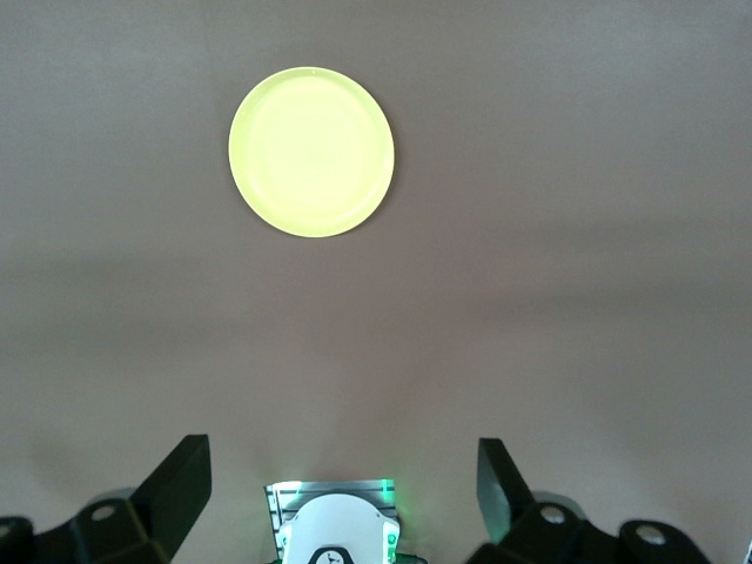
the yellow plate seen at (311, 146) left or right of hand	left
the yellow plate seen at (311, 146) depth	0.519 m
